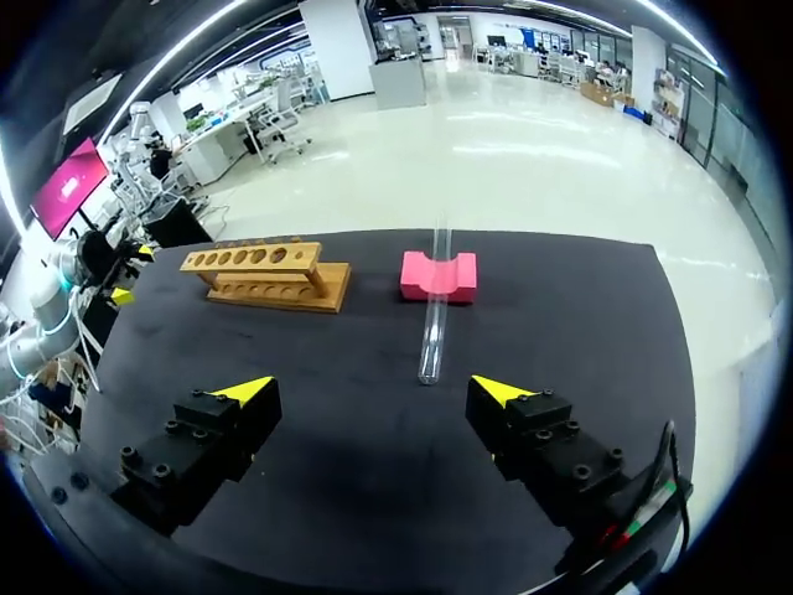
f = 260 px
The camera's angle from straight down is 34 degrees.
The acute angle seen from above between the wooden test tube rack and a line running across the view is 7 degrees.
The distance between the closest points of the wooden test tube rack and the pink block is 7.2 cm.
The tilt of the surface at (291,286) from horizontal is 6 degrees.
